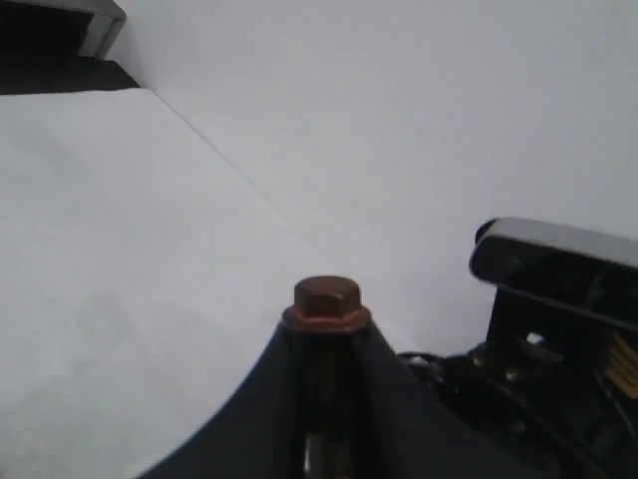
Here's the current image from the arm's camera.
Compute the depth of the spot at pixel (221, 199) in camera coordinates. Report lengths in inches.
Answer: 25.5 inches
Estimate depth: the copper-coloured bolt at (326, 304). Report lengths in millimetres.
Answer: 107 millimetres
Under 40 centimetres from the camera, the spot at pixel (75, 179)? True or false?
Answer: false
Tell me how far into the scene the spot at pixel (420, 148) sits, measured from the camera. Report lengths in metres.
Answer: 0.595 metres
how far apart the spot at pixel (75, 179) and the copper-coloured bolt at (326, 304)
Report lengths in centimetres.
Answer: 47.6 centimetres
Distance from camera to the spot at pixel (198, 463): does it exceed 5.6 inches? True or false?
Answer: false
